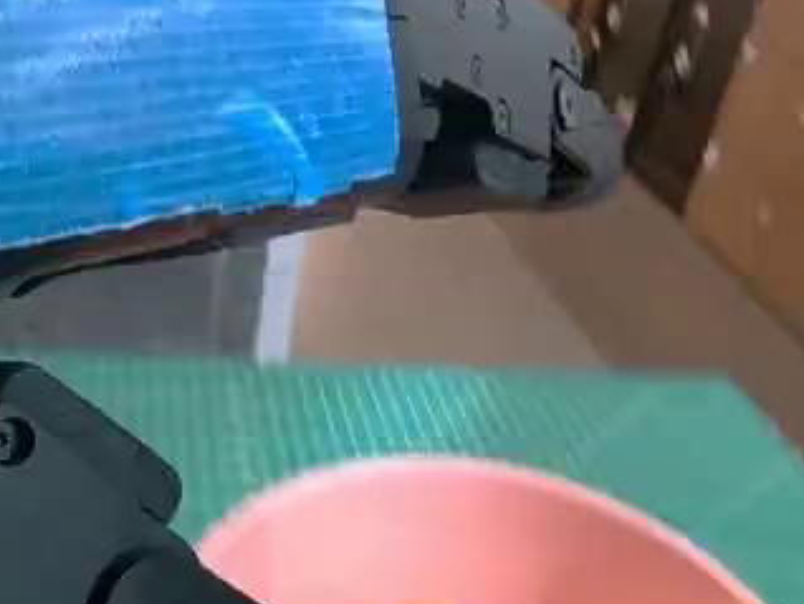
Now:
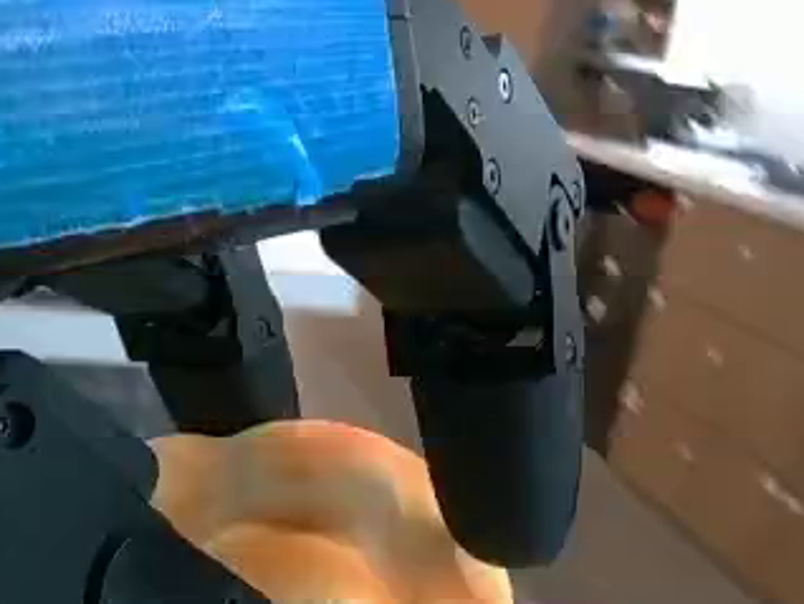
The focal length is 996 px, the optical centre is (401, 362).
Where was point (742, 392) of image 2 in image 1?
out of view
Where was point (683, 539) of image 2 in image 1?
[755, 303]
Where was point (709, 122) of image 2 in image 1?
out of view
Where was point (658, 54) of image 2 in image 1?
out of view
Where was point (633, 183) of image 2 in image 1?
out of view
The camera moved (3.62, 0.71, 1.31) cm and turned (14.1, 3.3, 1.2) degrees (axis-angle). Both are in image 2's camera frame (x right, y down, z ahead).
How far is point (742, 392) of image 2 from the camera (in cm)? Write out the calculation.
In image 1: out of view, so can't triangulate
Depth by eye ≈ 215.0 cm
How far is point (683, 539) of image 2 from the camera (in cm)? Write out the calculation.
In image 1: (755, 303)
Lens distortion: small
Corrected for the turn = (755, 303) rotated by (-14.1, -3.3, -1.2) degrees = (697, 542)
Parallax in x = 697 − 683 = 14 px
Pixels from centre = 697 − 401 = 296 px
Depth = (focal length × move right − pixels from centre × move ahead) / parallax = (996 × 3.62 − 296 × 1.31) / 14 = (3605.52 − 387.76) / 14 = 3217.76 / 14 = 229.8 cm
